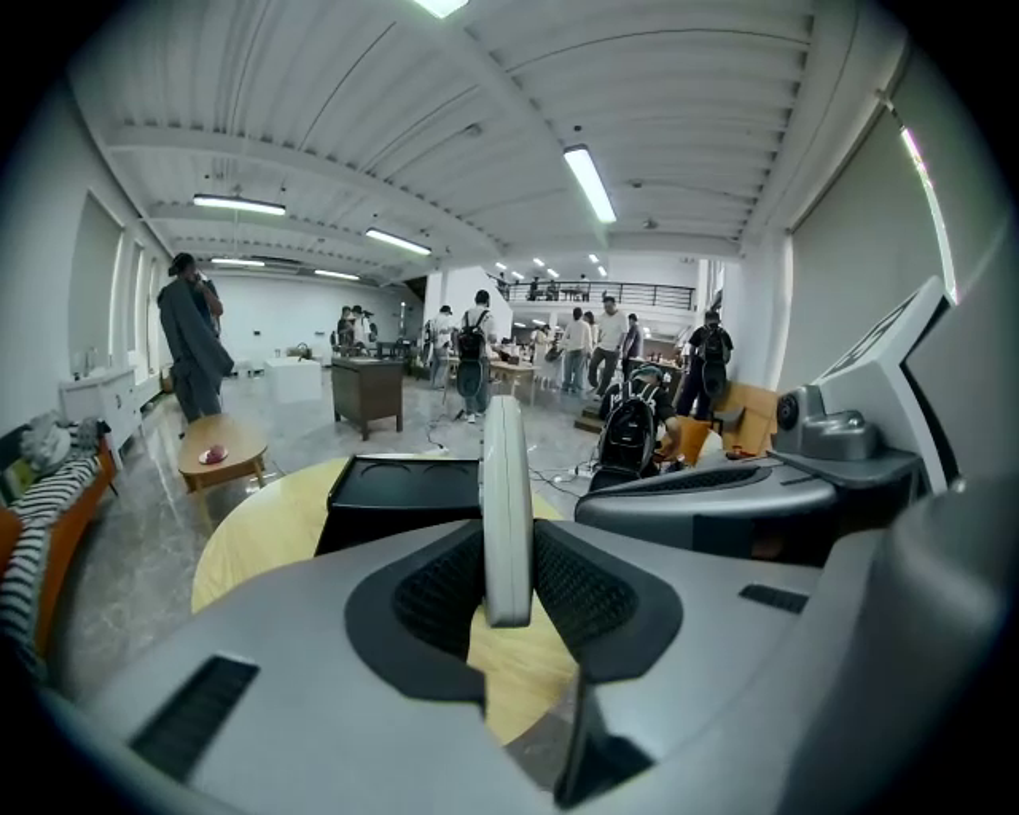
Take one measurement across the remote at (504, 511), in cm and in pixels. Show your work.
Physical size ≈ 2.3 cm
Edge pixels: (482, 512), (533, 510)
Size in pixels = √((533 − 482)² + (512 − 510)²) = 51 px
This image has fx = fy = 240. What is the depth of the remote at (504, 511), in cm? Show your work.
Distance = focal length × physical size / size in pixels = 240 × 2.3 / 51 = 10.8 cm
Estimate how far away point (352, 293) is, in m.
4.449
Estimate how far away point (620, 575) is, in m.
0.061
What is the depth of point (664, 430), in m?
1.431
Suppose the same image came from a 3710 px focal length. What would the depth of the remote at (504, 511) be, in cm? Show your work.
Distance = focal length × physical size / size in pixels = 3710 × 2.3 / 51 = 167.3 cm
